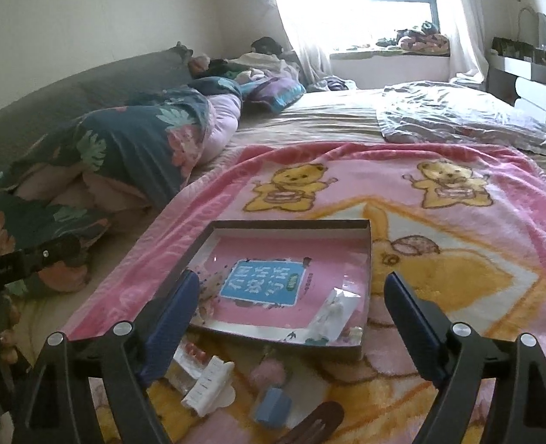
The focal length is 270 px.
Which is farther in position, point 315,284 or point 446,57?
point 446,57

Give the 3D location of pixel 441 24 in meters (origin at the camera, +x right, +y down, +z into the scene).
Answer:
(1.768, -2.090, 1.786)

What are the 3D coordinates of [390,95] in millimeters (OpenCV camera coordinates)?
(654, -703, 1251)

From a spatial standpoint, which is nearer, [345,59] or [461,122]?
[461,122]

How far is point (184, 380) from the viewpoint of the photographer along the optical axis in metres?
0.27

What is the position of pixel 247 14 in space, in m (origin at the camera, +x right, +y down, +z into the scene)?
(-0.327, -2.245, 2.227)

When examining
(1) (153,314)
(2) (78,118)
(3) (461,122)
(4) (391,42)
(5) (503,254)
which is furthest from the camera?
(4) (391,42)

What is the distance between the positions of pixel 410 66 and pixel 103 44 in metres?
2.79

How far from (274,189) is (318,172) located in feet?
0.41

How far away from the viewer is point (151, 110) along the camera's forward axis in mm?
622

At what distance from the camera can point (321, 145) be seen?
2.426 ft

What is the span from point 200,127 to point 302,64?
2150 mm

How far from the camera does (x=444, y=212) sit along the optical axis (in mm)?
423

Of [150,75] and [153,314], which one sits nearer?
[153,314]

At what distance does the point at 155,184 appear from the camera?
601mm

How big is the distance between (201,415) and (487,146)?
2.921 feet

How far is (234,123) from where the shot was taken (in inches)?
39.78

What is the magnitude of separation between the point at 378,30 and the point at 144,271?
10.102ft

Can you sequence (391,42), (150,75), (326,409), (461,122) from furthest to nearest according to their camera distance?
(391,42) → (150,75) → (461,122) → (326,409)

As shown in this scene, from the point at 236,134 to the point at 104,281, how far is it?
86.9 cm

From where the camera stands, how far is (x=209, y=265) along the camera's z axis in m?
0.47

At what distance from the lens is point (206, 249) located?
19.32 inches

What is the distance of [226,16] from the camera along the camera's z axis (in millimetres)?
2290
